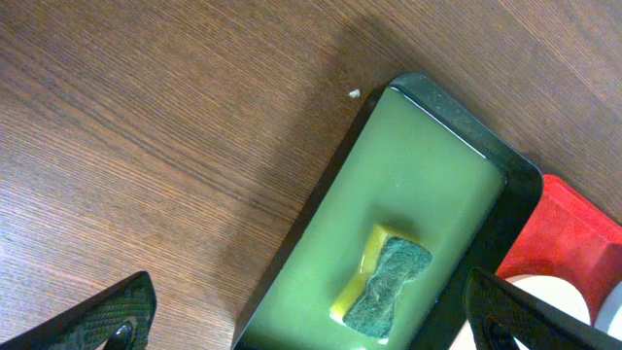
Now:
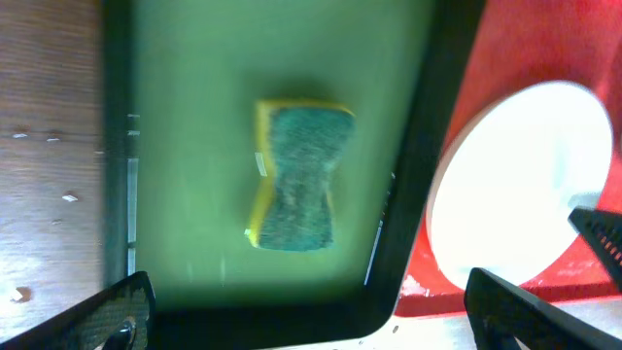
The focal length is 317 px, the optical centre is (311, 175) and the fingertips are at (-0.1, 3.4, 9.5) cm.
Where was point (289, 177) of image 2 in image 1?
[382, 280]
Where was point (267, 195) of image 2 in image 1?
[359, 287]
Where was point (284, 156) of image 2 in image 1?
[385, 266]
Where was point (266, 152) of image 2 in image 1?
[372, 258]
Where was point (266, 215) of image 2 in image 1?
[356, 301]
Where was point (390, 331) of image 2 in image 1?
out of view
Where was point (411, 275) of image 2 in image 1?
out of view
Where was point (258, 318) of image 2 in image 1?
out of view
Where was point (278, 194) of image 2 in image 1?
[367, 289]
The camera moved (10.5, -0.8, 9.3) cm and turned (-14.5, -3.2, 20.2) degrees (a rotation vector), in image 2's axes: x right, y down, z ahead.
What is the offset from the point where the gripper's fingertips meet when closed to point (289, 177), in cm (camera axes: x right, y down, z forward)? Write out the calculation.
Match in image 1: (382, 280)
Lens distortion: small
Corrected for the turn = (382, 280) rotated by (14.5, 3.2, -20.2) degrees = (415, 166)
Shift in x = 415 - 289 = 126 px
Pixels from centre = 415 - 311 = 104 px
Depth = (focal length · move right - pixels from centre · move ahead) / shift = (317 · 10.5 - 104 · 9.3) / 126 = (3328.5 - 967.2) / 126 = 2361.3 / 126 = 18.7 cm
Right of the camera = (x - centre x) · depth / focal length = (289 - 311) · 18.7 / 317 = -1.3 cm
Down from the camera = (y - centre y) · depth / focal length = (177 - 175) · 18.7 / 317 = 0.1 cm
Offset = (right, down, depth) - fingertips = (-1.3, 0.1, 18.7) - (-0.1, 3.4, 9.5) = (-1.2, -3.3, 9.2) cm
Is that point where the fingertips would close? no
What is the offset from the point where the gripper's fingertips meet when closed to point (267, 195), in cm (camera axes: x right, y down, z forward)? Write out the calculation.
Match in image 1: (359, 287)
Lens distortion: small
Corrected for the turn = (359, 287) rotated by (14.5, 3.2, -20.2) degrees = (395, 180)
Shift in x = 395 - 267 = 128 px
Pixels from centre = 395 - 311 = 84 px
Depth = (focal length · move right - pixels from centre · move ahead) / shift = (317 · 10.5 - 84 · 9.3) / 128 = (3328.5 - 781.2) / 128 = 2547.3 / 128 = 19.9 cm
Right of the camera = (x - centre x) · depth / focal length = (267 - 311) · 19.9 / 317 = -2.8 cm
Down from the camera = (y - centre y) · depth / focal length = (195 - 175) · 19.9 / 317 = 1.3 cm
Offset = (right, down, depth) - fingertips = (-2.8, 1.3, 19.9) - (-0.1, 3.4, 9.5) = (-2.7, -2.1, 10.4) cm
Is that point where the fingertips would close? no
